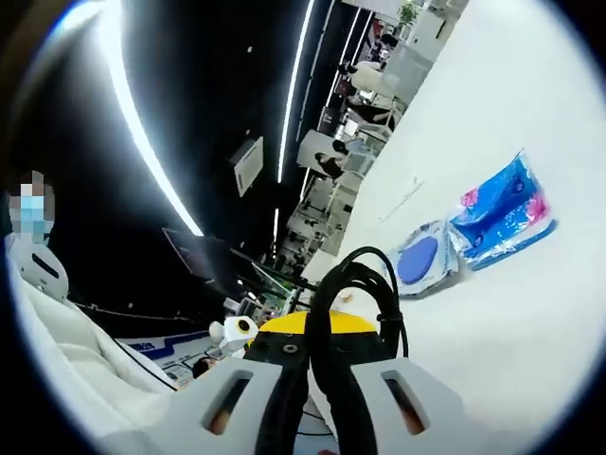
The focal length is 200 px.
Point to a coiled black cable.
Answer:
(355,294)

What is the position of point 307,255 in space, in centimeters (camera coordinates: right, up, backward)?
(-15.7, -92.8, -550.9)

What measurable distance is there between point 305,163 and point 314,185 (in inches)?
28.15

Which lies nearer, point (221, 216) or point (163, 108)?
point (163, 108)

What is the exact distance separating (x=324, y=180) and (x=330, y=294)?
5.457 meters

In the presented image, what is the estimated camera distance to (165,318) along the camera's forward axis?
2.727 m

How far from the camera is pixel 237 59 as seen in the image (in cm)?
188.3

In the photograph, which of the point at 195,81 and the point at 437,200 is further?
the point at 195,81

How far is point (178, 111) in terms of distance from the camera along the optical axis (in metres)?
1.617

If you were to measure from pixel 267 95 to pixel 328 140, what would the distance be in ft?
8.746

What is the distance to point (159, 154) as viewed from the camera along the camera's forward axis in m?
1.674

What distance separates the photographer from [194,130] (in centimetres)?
202.5

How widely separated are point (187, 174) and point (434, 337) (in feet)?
9.612

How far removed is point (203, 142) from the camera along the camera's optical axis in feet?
7.541

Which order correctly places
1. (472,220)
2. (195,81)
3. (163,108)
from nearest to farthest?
(472,220) < (163,108) < (195,81)

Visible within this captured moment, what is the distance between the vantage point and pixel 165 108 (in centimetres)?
141.8

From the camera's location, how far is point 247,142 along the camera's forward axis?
3.370 metres

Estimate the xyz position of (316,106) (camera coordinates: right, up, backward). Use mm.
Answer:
(111, 3387, -5191)
